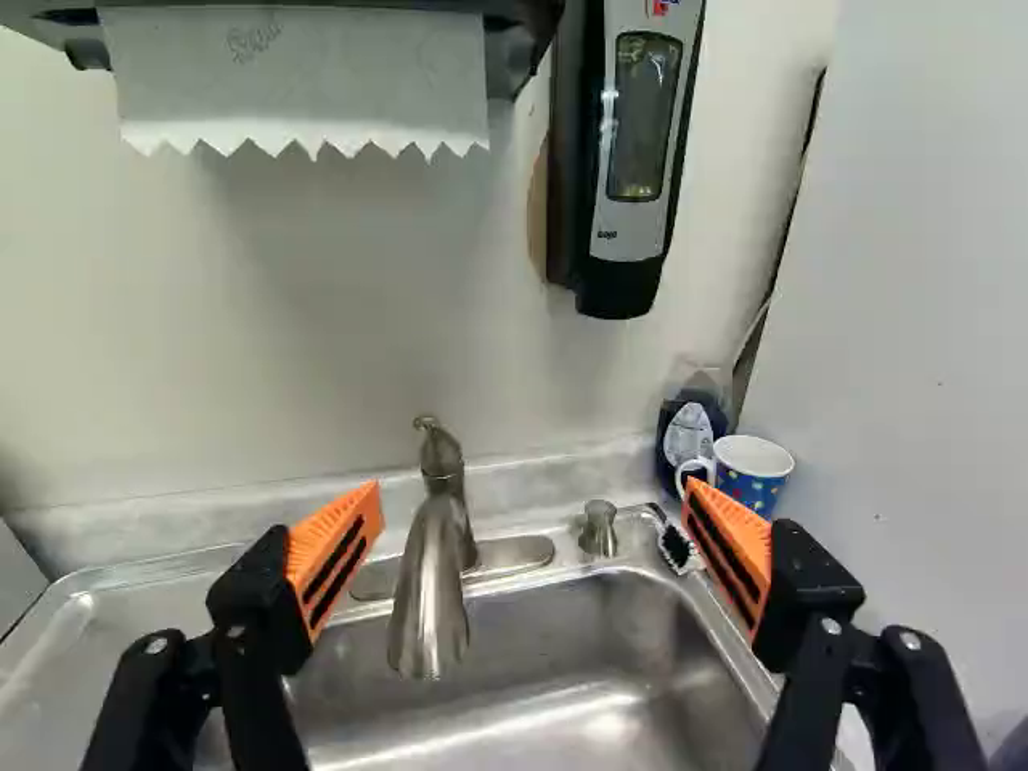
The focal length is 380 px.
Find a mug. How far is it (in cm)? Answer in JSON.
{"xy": [750, 466], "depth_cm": 47.0}
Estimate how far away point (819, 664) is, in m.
0.094
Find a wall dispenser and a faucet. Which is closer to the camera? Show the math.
Wall dispenser: pixel (627, 57), depth ~ 31.1 cm
Faucet: pixel (429, 633), depth ~ 23.5 cm
Compare the depths: 23.5 < 31.1
Closer to the camera: faucet
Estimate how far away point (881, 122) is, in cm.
33.7
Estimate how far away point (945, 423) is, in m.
0.314
